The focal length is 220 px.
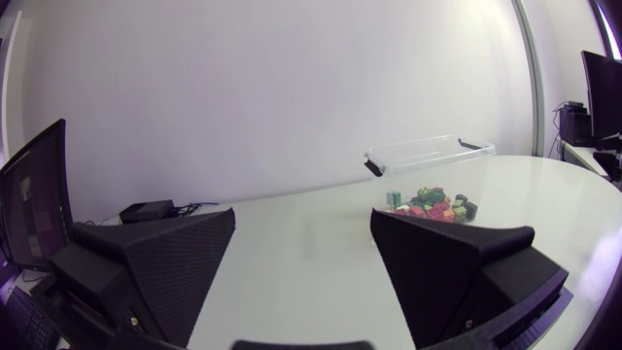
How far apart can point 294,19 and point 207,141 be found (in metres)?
0.546

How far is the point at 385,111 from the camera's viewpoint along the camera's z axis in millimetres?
761

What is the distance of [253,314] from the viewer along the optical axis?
11.32 inches

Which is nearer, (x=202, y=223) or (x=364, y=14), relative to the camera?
(x=202, y=223)

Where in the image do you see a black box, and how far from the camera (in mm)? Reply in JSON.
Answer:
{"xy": [149, 211], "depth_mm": 658}

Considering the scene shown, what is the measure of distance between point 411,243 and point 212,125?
2.585 ft

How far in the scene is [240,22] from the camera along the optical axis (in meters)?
0.667

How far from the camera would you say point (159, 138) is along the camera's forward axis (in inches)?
29.56

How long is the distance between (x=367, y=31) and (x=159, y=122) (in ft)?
2.859

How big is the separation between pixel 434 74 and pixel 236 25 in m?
0.790

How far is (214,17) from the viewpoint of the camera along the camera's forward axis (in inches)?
25.72

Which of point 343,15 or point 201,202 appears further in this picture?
point 201,202

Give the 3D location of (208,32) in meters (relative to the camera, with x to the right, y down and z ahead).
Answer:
(-0.346, -0.467, 0.668)

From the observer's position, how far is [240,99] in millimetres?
734

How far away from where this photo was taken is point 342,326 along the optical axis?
24.5 cm

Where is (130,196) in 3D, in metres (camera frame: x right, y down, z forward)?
(-0.810, 0.181, 0.801)

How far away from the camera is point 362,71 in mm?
726
